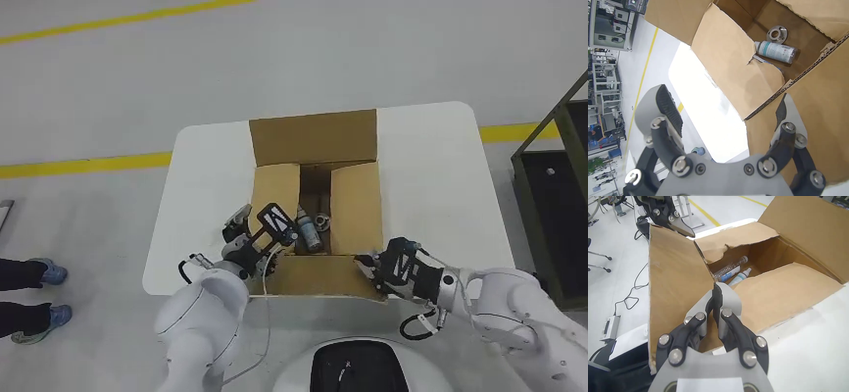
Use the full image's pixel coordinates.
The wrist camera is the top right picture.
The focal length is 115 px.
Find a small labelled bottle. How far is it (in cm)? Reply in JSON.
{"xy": [776, 51], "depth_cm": 28.9}
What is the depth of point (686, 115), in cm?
165.2
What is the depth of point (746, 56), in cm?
20.3
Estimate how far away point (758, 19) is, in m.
0.345
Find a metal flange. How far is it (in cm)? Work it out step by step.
Pixel: (777, 33)
Opposite edges: (767, 32), (787, 36)
Apparent size = √((787 - 767)² + (36 - 32)²) = 20 px
Actual size ≈ 5.5 cm
Distance = focal length × actual size / apparent size = 115 × 5.5 / 20 = 31.6 cm
